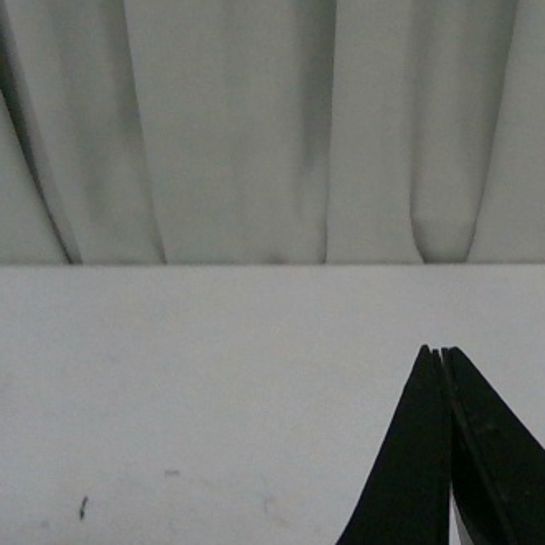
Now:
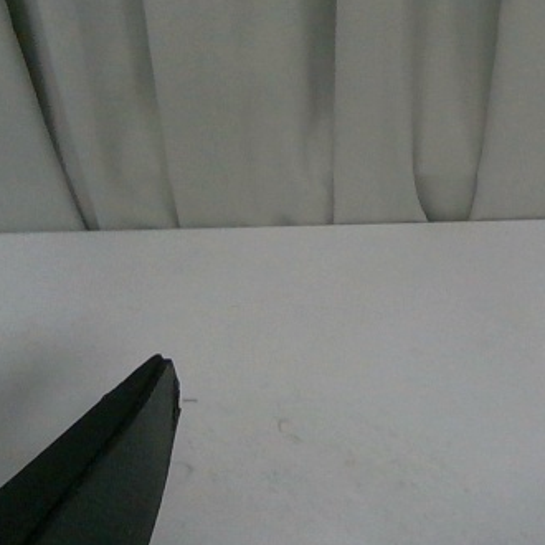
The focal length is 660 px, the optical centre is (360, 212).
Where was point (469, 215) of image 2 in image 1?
[467, 258]
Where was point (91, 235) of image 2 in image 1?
[71, 271]
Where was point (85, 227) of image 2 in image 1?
[66, 260]
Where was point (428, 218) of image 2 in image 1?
[424, 260]
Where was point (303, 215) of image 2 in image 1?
[294, 253]
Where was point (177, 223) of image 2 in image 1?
[163, 259]
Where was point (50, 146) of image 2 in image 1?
[28, 180]
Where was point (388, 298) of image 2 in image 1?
[381, 352]
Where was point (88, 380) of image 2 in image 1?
[65, 444]
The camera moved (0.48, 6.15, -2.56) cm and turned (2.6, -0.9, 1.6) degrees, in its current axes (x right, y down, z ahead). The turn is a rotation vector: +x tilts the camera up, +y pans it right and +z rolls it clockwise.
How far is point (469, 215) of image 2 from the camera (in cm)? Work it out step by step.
In image 1: (467, 258)
Lens distortion: small
Corrected for the turn = (467, 258) rotated by (-2.6, 0.9, -1.6) degrees = (480, 285)
Disparity in y = 285 - 215 = 70 px
Pixels from centre = 285 - 212 = 73 px
Depth = (focal length * move down - pixels from centre * move ahead) / disparity = (660 * 6.15 - 73 * (-2.56)) / 70 = (4059 - (-186.88)) / 70 = 4245.88 / 70 = 60.7 cm
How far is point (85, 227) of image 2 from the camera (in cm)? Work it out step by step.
In image 1: (66, 260)
Lens distortion: small
Corrected for the turn = (66, 260) rotated by (-2.6, 0.9, -1.6) degrees = (79, 298)
Disparity in y = 298 - 227 = 71 px
Pixels from centre = 298 - 212 = 86 px
Depth = (focal length * move down - pixels from centre * move ahead) / disparity = (660 * 6.15 - 86 * (-2.56)) / 71 = (4059 - (-220.16)) / 71 = 4279.16 / 71 = 60.3 cm
